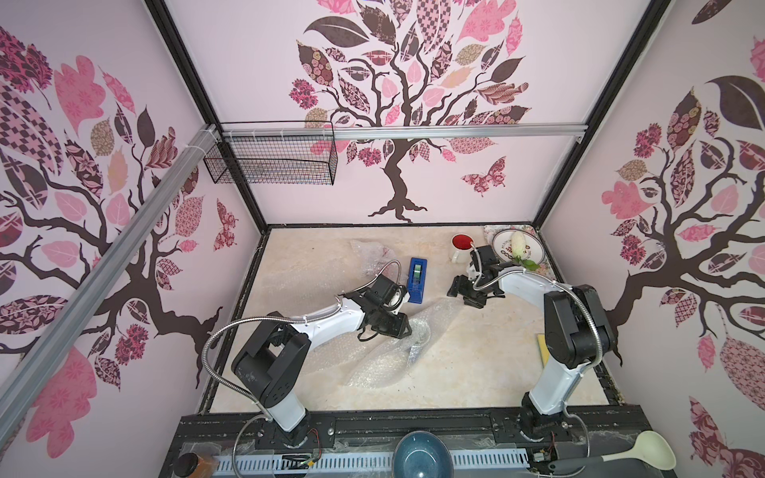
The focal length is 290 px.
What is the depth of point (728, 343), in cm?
58.0
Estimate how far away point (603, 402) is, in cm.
80.2
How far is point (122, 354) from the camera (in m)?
0.613
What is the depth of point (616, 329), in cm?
85.9
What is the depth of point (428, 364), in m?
0.862
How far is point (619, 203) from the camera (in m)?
0.842
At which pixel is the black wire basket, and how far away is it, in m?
(297, 160), 0.806 m
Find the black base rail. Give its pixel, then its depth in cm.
(612, 434), 74.5 cm
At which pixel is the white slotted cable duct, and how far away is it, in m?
(367, 461), 0.714 m
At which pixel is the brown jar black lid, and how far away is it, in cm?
(196, 467), 63.1 cm
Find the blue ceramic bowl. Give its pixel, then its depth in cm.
(418, 454), 71.0 cm
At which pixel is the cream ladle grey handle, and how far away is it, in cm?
(653, 449), 71.4 cm
